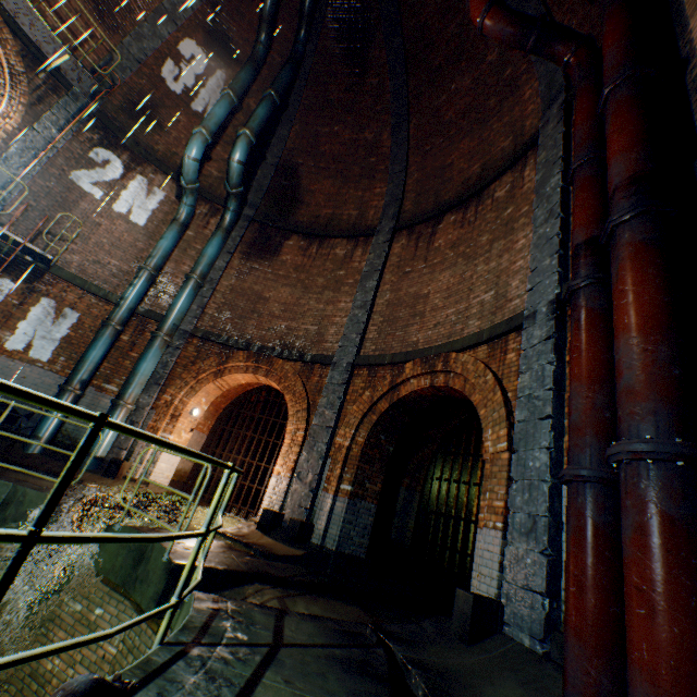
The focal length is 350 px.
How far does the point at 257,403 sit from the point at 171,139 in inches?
392

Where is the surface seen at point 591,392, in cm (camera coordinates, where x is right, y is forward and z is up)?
(226, 323, -41)

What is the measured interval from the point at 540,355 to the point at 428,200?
796 centimetres

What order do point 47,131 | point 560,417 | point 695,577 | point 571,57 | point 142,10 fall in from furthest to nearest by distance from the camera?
point 142,10 → point 47,131 → point 571,57 → point 560,417 → point 695,577

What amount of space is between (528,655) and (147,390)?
10130mm

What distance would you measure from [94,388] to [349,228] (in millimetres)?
9440

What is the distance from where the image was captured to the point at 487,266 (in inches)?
303

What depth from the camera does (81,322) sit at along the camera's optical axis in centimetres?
996

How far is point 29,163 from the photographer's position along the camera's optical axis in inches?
371

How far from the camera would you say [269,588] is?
5.33 metres

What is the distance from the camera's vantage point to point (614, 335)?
2906 mm

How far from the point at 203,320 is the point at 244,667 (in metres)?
10.2

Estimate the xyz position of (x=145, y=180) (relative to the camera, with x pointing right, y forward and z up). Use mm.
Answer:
(-6816, 11695, 5647)

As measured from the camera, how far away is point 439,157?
11.5 metres

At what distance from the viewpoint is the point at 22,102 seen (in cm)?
929

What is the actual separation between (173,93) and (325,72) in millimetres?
5585

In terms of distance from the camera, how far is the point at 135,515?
7641mm

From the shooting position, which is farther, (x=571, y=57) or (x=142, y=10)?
(x=142, y=10)

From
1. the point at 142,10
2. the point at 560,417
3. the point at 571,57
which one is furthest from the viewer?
the point at 142,10

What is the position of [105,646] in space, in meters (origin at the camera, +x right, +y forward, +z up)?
(-3.50, 5.02, -4.29)

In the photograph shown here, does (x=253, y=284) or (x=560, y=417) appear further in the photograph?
(x=253, y=284)

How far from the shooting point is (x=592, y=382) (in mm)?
3266

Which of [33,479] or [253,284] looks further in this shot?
[253,284]
